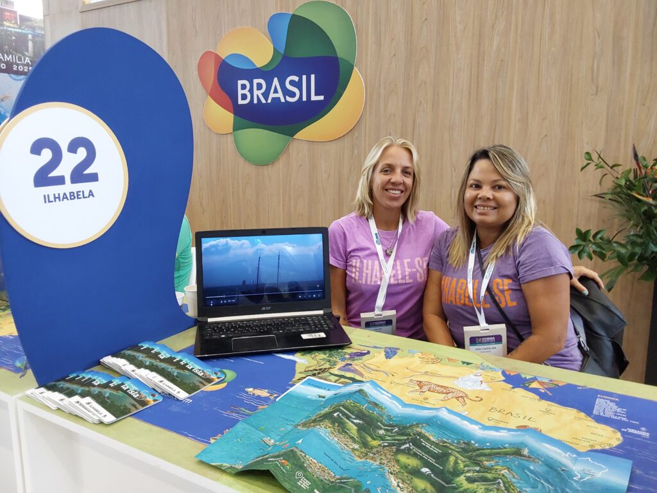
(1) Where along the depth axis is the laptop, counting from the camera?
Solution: 1.89 meters
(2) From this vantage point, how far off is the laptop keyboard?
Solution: 1.83 meters
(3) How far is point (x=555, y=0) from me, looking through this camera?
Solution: 2.96 meters
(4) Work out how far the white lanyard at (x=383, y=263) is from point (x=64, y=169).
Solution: 1.15 meters
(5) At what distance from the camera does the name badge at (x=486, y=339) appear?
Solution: 1.99 meters
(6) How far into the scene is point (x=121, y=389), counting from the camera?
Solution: 1.50 meters
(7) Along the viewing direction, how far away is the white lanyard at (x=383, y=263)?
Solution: 2.34 meters
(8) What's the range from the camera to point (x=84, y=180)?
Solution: 1.58 meters
